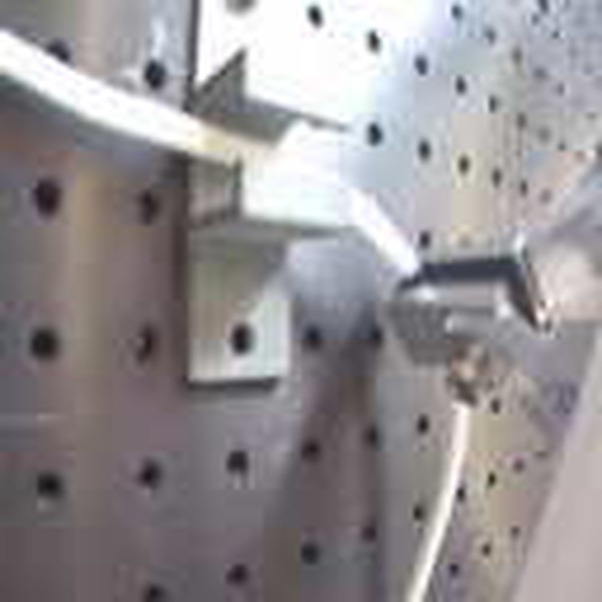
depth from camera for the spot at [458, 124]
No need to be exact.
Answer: Estimated at 18 cm.
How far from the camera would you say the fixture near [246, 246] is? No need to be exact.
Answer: Around 12 cm.
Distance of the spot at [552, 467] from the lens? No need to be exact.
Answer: I'd estimate 24 cm.
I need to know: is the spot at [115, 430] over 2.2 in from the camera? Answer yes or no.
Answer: Yes.
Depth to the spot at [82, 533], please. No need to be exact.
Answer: Around 10 cm.
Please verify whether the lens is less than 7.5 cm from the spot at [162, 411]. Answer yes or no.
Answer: No.
